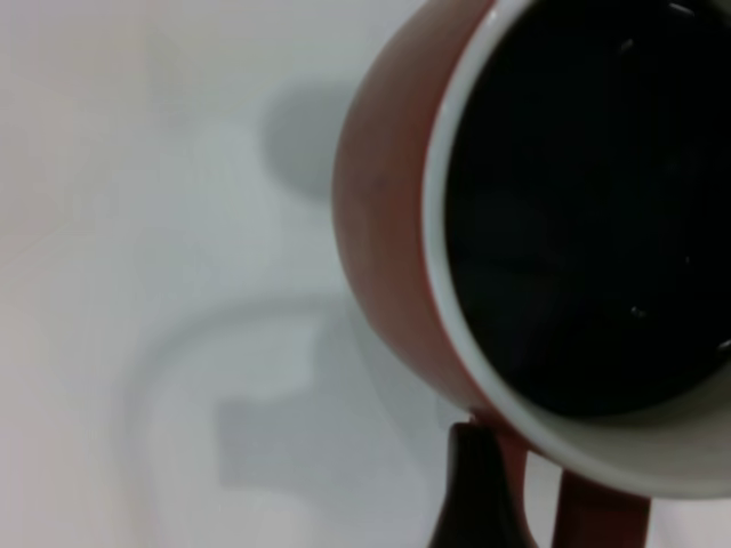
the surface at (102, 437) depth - 19 cm
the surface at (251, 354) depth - 19 cm
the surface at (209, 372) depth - 19 cm
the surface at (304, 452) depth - 20 cm
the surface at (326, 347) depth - 19 cm
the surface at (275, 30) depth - 18 cm
